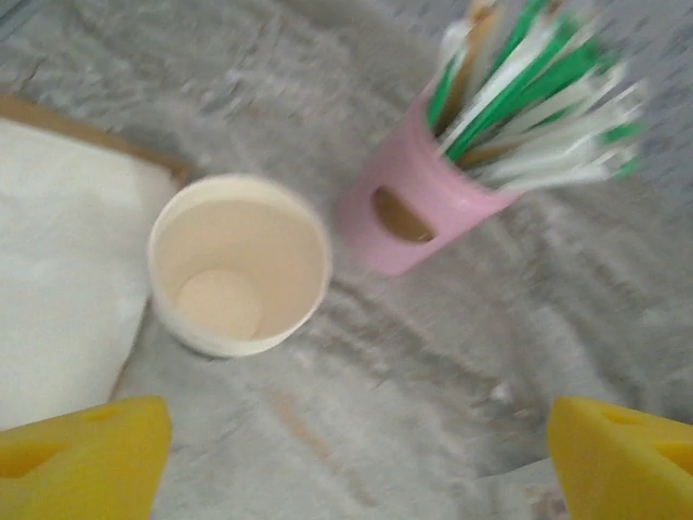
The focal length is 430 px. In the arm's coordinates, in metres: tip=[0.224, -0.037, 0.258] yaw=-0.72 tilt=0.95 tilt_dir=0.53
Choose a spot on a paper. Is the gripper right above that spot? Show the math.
Paper: at (80, 205)
Spot straight below the gripper: (218, 444)
Error right in the image ≈ -0.118 m
Error up in the image ≈ 0.149 m
Image right, in the arm's axes = (cos(yaw), sin(yaw)) = (cos(-0.72), sin(-0.72)) = (0.752, -0.659)
Image up, in the arm's axes = (-sin(yaw), cos(yaw)) = (0.659, 0.752)
Move = error right × image right + error up × image up = -0.118 × (0.752, -0.659) + 0.149 × (0.659, 0.752) = (0.009, 0.190) m
Target = tip + move = (0.224, -0.037) + (0.009, 0.190) = (0.233, 0.153) m
Distance to move = √(0.009² + 0.190²) = 0.190 m
Lined up (within 0.02 m)? 0.190 ≥ 0.02, so no
